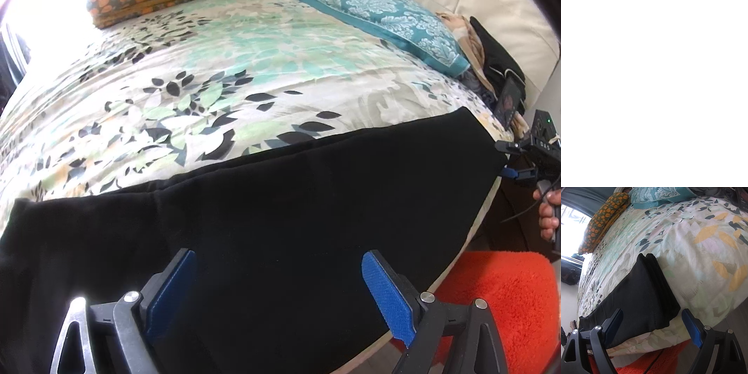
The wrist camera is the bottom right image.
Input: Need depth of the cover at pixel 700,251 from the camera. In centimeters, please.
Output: It's roughly 11.5 cm from the lens.
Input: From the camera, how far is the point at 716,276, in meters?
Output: Close to 0.093 m.
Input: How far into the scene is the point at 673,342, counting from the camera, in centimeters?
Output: 12.2 cm from the camera.
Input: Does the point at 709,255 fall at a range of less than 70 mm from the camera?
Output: no
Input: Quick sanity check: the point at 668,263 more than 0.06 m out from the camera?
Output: yes
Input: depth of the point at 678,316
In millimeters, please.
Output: Somewhere near 119 mm.
